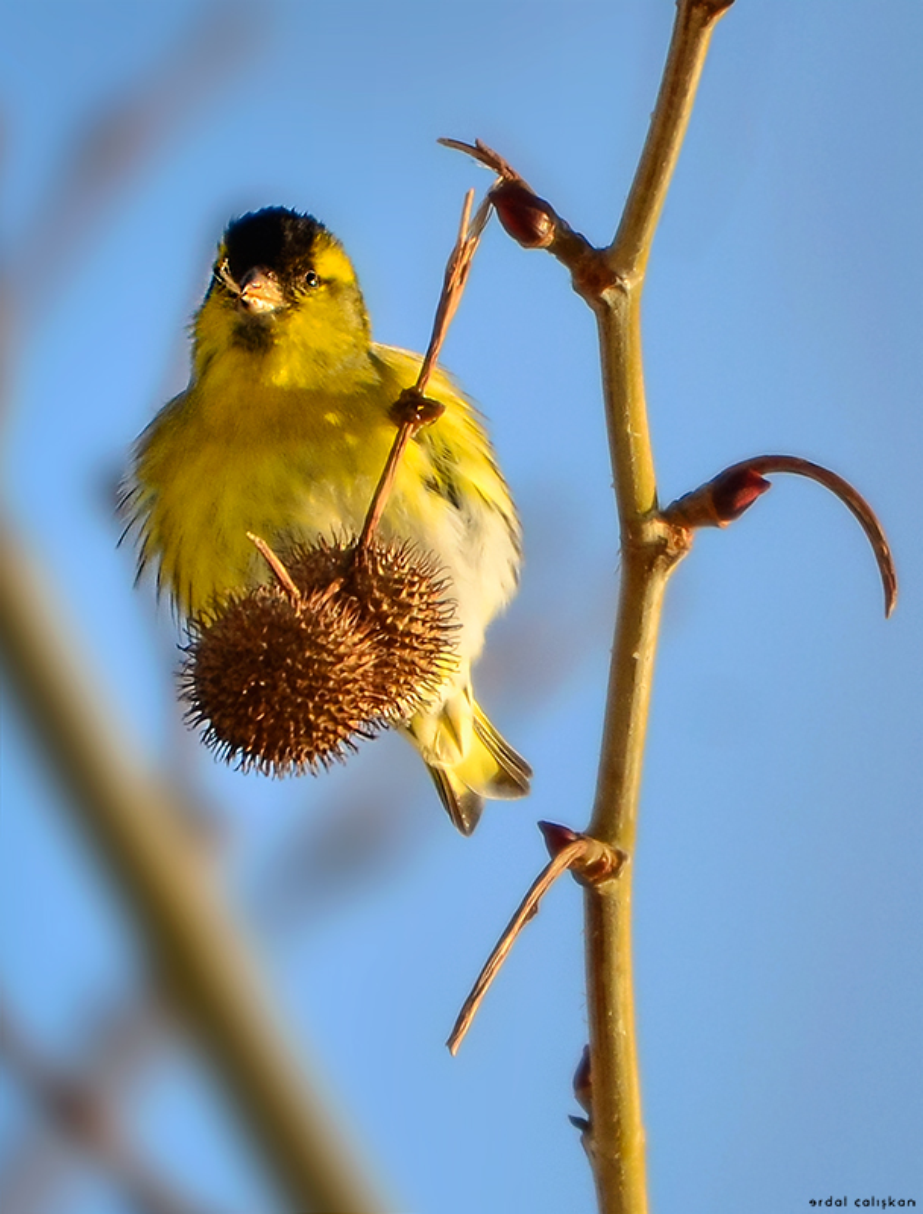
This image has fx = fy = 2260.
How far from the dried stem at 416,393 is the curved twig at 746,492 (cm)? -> Around 6.1 cm.
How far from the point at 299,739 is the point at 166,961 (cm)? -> Around 7.3 cm.
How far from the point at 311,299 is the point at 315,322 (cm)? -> Around 0.8 cm.
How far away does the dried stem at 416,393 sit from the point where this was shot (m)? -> Around 0.373 m.
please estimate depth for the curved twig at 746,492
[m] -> Around 0.343 m.
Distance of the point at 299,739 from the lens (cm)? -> Around 38.6 cm.
